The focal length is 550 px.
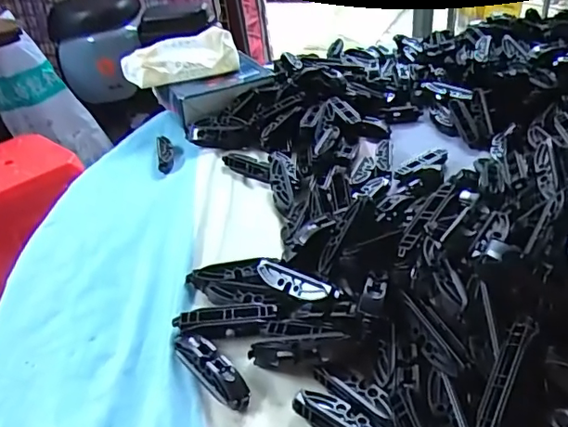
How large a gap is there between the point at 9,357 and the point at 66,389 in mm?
63

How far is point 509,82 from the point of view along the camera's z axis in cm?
68.1

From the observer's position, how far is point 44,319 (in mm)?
460

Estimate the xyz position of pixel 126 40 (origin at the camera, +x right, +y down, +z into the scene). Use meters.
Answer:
(-0.661, -0.728, 2.307)

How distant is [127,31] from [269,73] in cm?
175.2

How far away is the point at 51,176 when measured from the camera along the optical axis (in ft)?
4.863

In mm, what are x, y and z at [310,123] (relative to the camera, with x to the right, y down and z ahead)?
(32, -110, 671)

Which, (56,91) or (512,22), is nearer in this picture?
(512,22)

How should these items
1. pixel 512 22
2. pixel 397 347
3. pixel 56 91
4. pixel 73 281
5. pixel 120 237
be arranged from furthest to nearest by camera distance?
1. pixel 56 91
2. pixel 512 22
3. pixel 120 237
4. pixel 73 281
5. pixel 397 347

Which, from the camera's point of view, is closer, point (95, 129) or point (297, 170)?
point (297, 170)

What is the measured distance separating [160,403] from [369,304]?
0.160 metres

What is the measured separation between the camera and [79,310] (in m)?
0.468

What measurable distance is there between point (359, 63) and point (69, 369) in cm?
65.9

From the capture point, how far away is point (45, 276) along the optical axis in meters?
0.518

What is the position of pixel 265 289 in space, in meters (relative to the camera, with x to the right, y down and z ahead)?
(-0.015, 0.062, 0.452)

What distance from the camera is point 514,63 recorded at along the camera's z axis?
0.695 m

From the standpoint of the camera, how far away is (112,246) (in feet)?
1.785

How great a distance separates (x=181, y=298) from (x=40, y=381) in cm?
12.2

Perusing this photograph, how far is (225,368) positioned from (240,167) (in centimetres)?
30.4

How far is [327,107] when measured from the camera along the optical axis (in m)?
0.688

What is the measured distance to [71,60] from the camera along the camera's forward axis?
7.918 ft

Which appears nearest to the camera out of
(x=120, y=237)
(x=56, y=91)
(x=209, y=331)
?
(x=209, y=331)

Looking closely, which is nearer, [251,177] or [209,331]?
[209,331]
